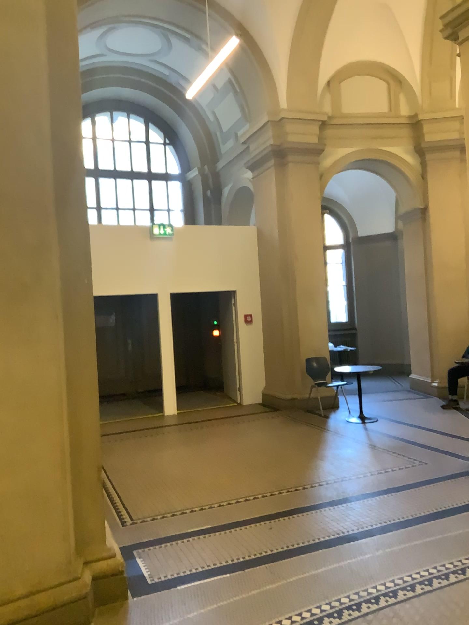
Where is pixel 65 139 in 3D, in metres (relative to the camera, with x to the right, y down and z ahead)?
(-0.95, -0.95, 2.96)

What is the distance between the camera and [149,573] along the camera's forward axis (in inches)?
124

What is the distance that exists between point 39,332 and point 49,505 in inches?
35.3

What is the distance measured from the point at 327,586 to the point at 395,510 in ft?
4.03

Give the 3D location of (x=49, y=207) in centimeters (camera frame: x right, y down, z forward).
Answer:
(-102, -54, 287)

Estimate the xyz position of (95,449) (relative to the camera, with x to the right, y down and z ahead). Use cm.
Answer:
(-81, 84, 306)

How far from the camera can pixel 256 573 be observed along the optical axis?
314 cm

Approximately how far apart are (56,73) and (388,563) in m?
3.45

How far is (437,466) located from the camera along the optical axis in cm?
481

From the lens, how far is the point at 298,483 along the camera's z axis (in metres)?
4.66

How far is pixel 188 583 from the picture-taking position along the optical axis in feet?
10.0

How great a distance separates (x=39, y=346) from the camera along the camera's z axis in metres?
2.71

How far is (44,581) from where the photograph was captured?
265 centimetres

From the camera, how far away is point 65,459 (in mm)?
2801

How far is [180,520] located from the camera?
399 centimetres

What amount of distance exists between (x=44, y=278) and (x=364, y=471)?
3.45 meters
